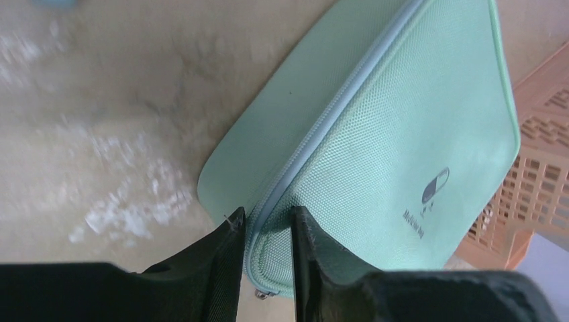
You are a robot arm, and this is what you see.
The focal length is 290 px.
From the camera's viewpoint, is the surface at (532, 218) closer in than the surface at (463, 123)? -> Nope
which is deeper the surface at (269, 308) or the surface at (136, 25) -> surface at (269, 308)
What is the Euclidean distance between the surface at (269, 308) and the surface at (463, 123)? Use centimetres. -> 26.8
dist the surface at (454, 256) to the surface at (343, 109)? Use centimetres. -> 60.3
